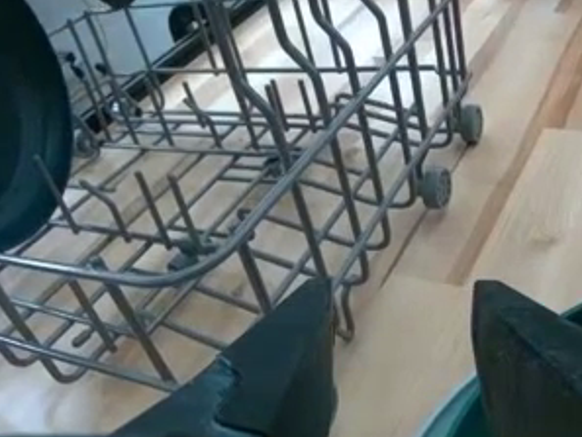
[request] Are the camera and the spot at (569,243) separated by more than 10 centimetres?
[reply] yep
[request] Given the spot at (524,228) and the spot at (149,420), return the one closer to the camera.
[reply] spot at (149,420)
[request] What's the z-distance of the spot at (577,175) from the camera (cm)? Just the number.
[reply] 37.5
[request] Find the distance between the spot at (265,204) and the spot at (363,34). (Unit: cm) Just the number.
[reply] 43.8
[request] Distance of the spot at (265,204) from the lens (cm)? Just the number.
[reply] 22.8
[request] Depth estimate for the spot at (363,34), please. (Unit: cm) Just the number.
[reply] 62.0
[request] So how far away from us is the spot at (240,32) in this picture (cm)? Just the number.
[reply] 71.7
